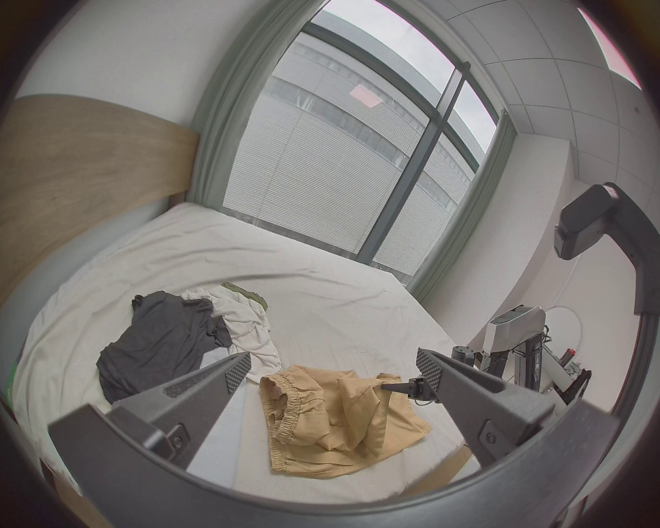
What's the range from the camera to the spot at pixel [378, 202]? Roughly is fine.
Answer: The spot at pixel [378, 202] sits about 1.6 m away.
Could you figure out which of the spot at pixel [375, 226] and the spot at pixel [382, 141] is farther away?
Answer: The spot at pixel [375, 226] is farther.
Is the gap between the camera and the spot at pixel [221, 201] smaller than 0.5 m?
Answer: no
